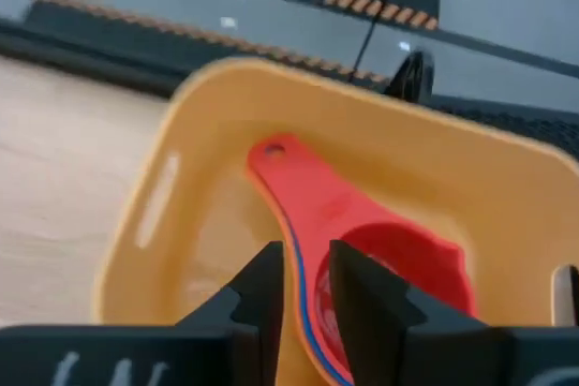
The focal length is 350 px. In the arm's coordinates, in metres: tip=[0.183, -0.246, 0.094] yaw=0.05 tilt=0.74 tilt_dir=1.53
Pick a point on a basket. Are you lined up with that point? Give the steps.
Basket: at (194, 139)
Spot straight below the gripper: (288, 274)
Offset right in the image ≈ -0.045 m
Offset up in the image ≈ 0.066 m
Image right, in the arm's axes = (cos(yaw), sin(yaw)) = (cos(0.05), sin(0.05)) = (0.999, 0.050)
Image up, in the arm's axes = (-sin(yaw), cos(yaw)) = (-0.050, 0.999)
Move = offset right * image right + offset up * image up = -0.045 * (0.999, 0.050) + 0.066 * (-0.050, 0.999) = (-0.048, 0.064) m
Goal = tip + move = (0.183, -0.246) + (-0.048, 0.064) = (0.135, -0.182) m
Distance to move = sqrt((-0.048)^2 + 0.064^2) = 0.080 m
Lined up (within 0.02 m)? 0.080 >= 0.02, so no
